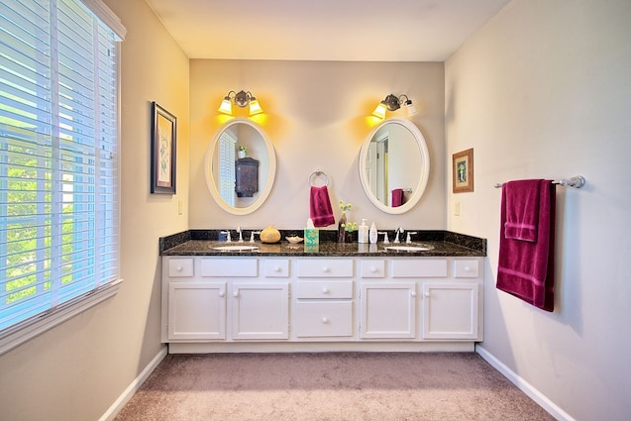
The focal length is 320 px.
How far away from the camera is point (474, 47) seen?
241cm

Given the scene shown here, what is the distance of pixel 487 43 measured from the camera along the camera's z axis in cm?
226

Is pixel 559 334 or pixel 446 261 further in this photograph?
pixel 446 261

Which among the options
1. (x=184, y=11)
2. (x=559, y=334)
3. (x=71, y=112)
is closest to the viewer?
(x=71, y=112)

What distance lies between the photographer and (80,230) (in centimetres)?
145

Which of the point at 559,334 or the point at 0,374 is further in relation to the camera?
the point at 559,334

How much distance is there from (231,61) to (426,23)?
5.36 ft

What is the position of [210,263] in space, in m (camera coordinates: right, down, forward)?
(-0.77, 0.38, 2.32)

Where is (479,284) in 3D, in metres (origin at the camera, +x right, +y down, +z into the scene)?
(1.22, 0.55, 2.36)

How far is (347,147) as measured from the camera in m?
2.87

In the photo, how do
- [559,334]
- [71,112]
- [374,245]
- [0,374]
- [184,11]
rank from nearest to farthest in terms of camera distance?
[0,374]
[71,112]
[559,334]
[184,11]
[374,245]

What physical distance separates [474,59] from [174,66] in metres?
2.31

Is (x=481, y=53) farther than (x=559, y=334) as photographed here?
Yes

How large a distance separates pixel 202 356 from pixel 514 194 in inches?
93.2

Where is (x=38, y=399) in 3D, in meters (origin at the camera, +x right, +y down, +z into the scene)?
(-1.05, 0.71, 1.20)

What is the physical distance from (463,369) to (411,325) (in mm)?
427

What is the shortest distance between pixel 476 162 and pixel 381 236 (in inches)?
38.6

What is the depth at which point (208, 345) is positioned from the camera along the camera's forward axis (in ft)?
7.87

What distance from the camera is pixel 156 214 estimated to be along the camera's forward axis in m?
2.20

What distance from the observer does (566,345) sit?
5.34ft

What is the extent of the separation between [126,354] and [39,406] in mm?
640

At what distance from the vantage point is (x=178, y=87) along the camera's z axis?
257cm

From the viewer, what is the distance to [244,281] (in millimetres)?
2327
